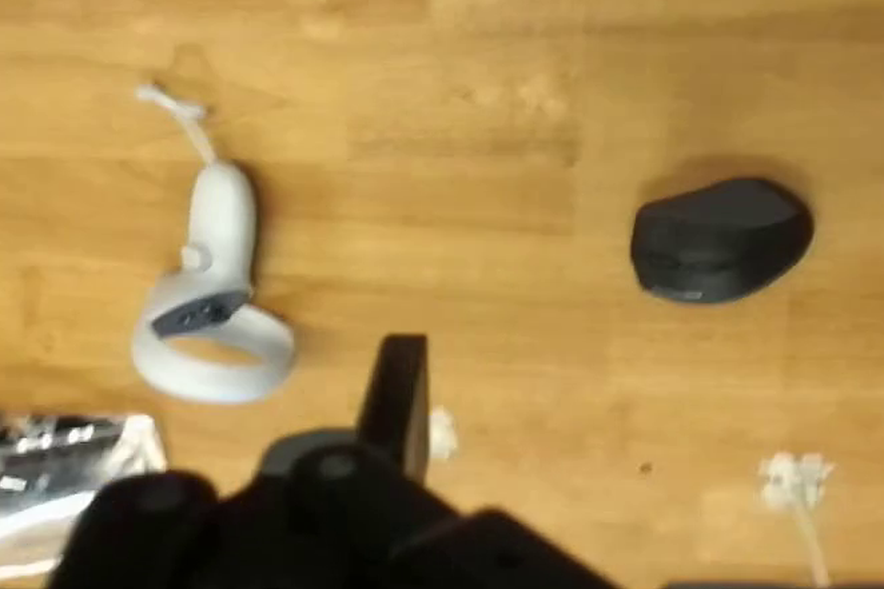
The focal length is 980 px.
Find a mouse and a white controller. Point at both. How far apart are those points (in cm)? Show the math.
Mouse: pixel (721, 239), depth ≈ 54.6 cm
White controller: pixel (221, 242), depth ≈ 58.0 cm
Offset across the image ≈ 28.9 cm
Depth offset = 58.0 - 54.6 = 3.4 cm
Total distance = √(offset across the image² + depth offset²) = √(28.9² + 3.4²) = 29.1 cm
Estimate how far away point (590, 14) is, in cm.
52.6
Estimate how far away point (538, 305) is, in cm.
61.5
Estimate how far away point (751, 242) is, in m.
0.544
